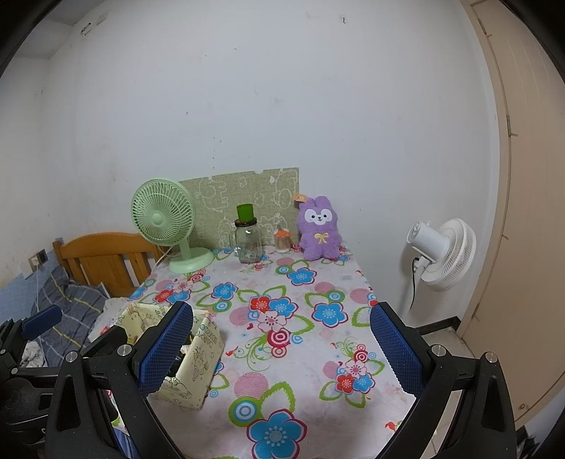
Input: How far from the camera would you say the spot at pixel column 162, row 159 is? Give it in cm. Use a full sentence.
Output: In this image, the depth of the spot at pixel column 162, row 159 is roughly 70.5 cm.
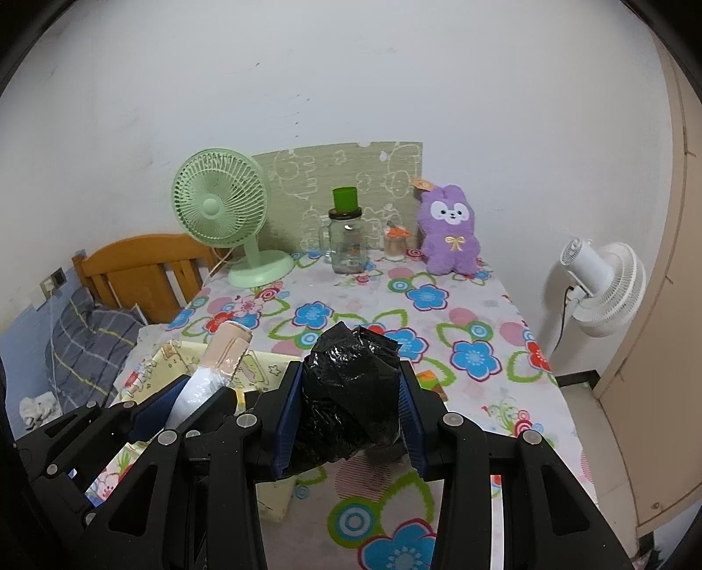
Input: How far from the camera would you say the spot at pixel column 212, row 211 is? Give it in cm. Use a full sentence.
Output: In this image, the depth of the spot at pixel column 212, row 211 is roughly 44.8 cm.
